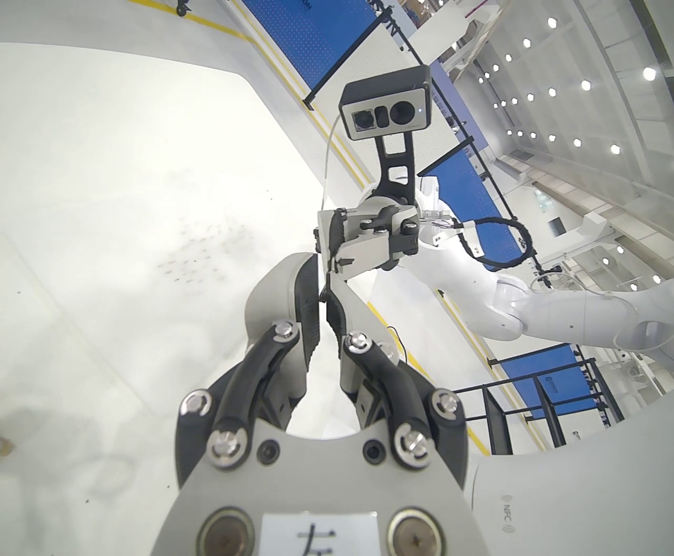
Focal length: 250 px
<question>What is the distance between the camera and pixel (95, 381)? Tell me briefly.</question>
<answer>Relative to the camera, pixel (95, 381) sits at a depth of 19.0 centimeters.</answer>
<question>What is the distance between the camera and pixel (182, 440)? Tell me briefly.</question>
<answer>Relative to the camera, pixel (182, 440) sits at a depth of 6.4 centimeters.</answer>
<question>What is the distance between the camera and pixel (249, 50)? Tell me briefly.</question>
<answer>Relative to the camera, pixel (249, 50) sits at a depth of 223.8 centimeters.</answer>
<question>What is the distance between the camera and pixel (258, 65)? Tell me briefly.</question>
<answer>Relative to the camera, pixel (258, 65) sits at a depth of 223.5 centimeters.</answer>
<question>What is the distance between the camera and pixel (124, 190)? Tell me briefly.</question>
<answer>Relative to the camera, pixel (124, 190) sits at a depth of 26.4 centimeters.</answer>
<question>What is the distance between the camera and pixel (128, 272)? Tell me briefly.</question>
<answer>Relative to the camera, pixel (128, 272) sits at a depth of 23.8 centimeters.</answer>
